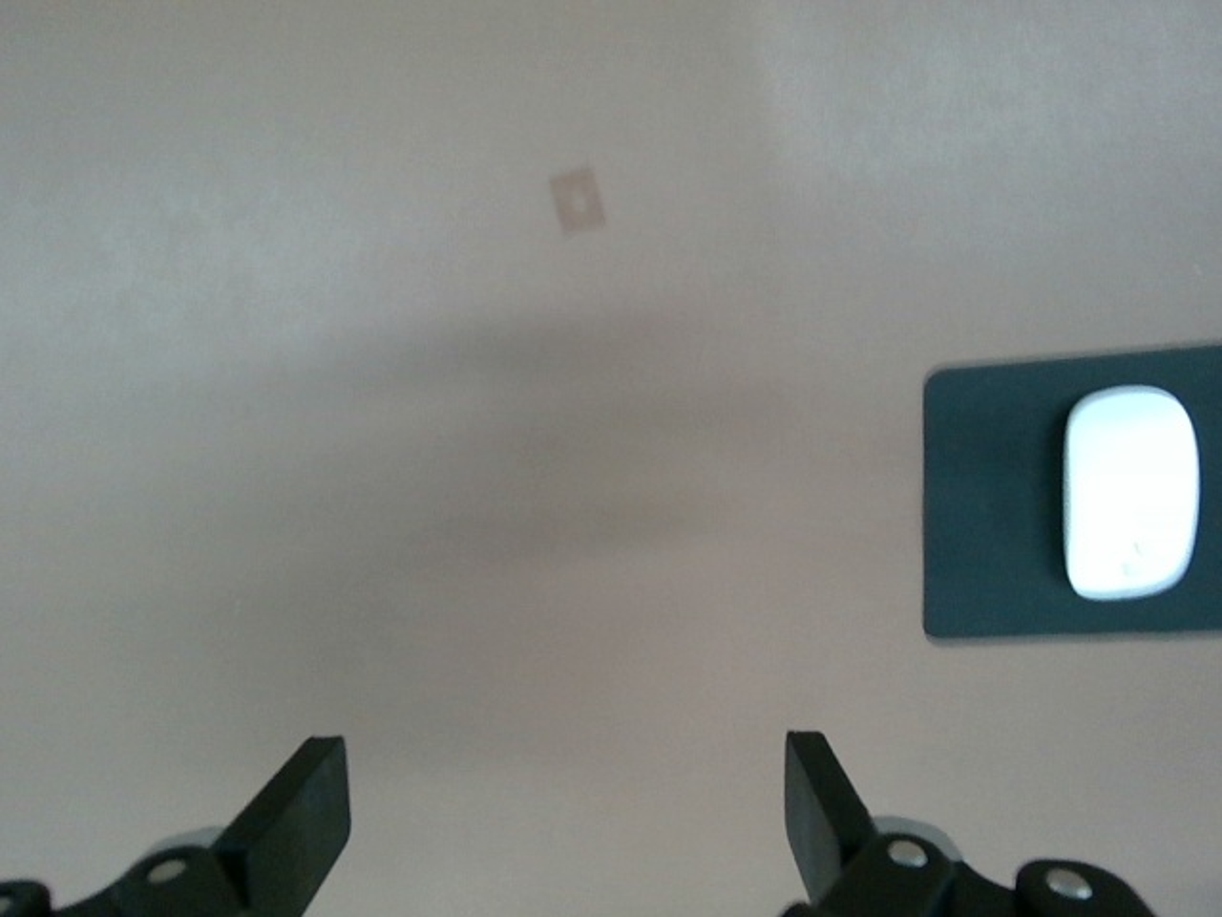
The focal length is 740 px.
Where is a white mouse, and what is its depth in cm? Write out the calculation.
Pixel: (1131, 440)
Opposite edges: (1131, 386), (1131, 597)
Apparent size = 597 − 386 = 211 px
Physical size ≈ 11.2 cm
Depth = focal length × physical size / apparent size = 740 × 11.2 / 211 = 39.3 cm
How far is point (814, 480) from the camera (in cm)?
40.8
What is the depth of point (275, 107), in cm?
38.6
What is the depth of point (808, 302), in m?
0.379
